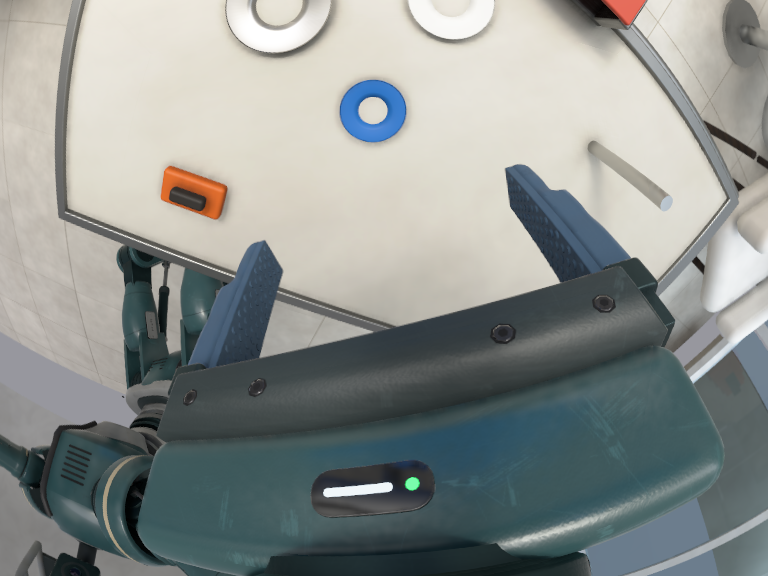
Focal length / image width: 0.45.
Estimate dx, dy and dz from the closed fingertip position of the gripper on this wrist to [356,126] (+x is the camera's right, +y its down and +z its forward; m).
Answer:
(-0.031, -0.146, 0.198)

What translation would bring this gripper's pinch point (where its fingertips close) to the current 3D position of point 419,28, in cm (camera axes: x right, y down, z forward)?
(3.5, -23.3, 13.1)

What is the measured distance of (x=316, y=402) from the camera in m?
0.060

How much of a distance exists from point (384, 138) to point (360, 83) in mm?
68

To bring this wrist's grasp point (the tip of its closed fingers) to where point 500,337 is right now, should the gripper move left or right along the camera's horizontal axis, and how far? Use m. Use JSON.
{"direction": "right", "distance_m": 0.020}

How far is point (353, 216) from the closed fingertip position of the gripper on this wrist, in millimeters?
288

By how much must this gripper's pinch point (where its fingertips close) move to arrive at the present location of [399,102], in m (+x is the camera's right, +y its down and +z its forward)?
(0.016, -0.167, 0.181)

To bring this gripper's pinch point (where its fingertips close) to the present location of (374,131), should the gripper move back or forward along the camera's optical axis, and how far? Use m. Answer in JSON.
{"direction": "forward", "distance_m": 0.203}

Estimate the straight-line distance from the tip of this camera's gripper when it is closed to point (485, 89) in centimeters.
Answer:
27.9

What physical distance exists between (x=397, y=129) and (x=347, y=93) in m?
0.068

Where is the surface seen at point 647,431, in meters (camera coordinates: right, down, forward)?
(0.037, 0.020, 0.036)

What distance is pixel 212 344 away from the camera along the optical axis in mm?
104

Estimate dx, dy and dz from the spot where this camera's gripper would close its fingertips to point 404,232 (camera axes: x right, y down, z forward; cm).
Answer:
(2.6, -4.3, 29.8)

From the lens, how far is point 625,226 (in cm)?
44.6

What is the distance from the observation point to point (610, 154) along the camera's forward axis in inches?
12.80

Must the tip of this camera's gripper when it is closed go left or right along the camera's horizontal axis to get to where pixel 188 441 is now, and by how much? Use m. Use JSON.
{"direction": "left", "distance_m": 0.044}

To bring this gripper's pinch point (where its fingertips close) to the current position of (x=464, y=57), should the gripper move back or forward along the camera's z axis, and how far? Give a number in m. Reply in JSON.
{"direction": "forward", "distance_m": 0.151}

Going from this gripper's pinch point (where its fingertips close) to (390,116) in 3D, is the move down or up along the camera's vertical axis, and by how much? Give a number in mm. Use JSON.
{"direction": "up", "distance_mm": 156}

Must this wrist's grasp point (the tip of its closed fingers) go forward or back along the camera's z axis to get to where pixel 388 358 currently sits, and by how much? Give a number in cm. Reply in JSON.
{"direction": "back", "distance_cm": 8.6}

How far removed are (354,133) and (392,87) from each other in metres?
0.066
